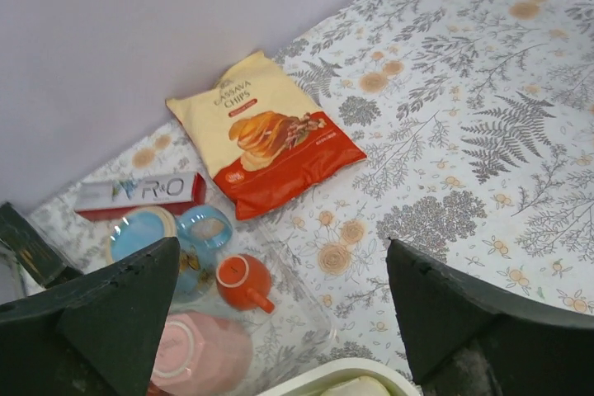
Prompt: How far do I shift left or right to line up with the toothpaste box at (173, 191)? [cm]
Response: left: 15.0cm

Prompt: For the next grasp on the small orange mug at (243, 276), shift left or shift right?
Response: left

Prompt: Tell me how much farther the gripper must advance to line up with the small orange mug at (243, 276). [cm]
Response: about 10.5cm

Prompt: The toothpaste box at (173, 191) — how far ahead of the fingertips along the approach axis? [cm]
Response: about 23.8cm

